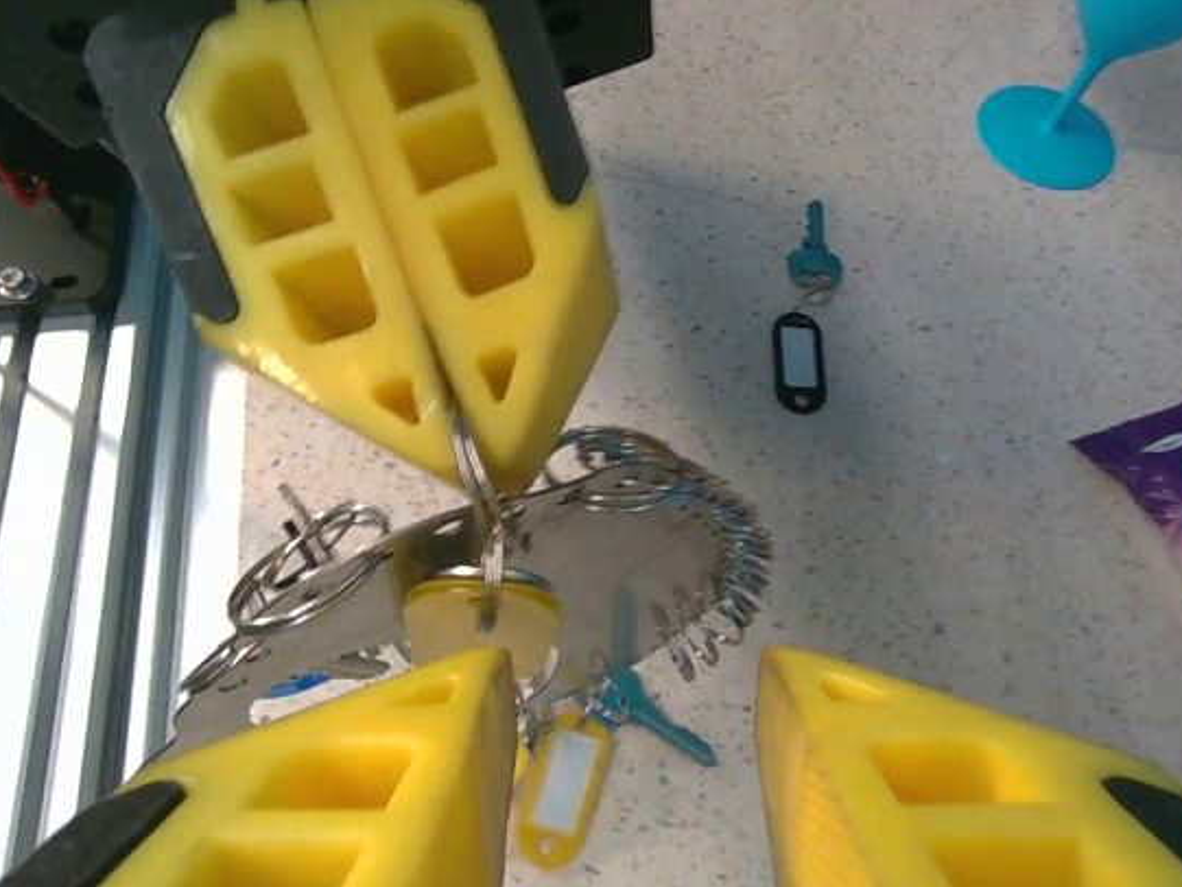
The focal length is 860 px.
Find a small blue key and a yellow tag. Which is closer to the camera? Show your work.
Small blue key: pixel (811, 265), depth ≈ 39.8 cm
Yellow tag: pixel (569, 763), depth ≈ 28.6 cm
Comparison: 28.6 < 39.8
Closer: yellow tag
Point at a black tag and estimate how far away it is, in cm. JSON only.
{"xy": [798, 344], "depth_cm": 37.7}
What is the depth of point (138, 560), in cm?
31.3
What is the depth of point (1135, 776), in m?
0.064
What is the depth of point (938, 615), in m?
0.323
